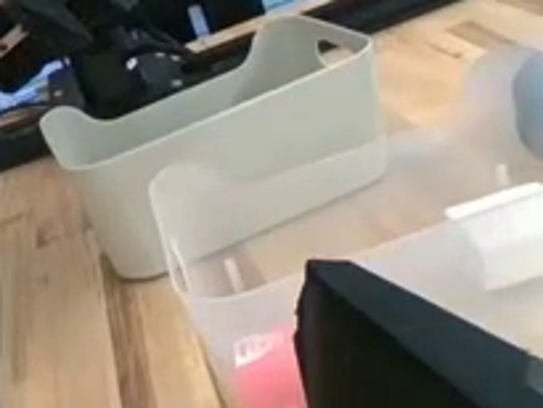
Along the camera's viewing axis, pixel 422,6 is 789 mm out.
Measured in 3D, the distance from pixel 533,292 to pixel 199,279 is 200 mm.
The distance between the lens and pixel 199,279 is 479 mm.
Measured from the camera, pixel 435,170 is 461 mm away.
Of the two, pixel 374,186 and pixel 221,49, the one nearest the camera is pixel 374,186.
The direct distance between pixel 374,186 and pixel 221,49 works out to 364 mm.
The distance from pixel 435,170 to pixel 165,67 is 362 mm.
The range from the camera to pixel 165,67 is 761 mm.
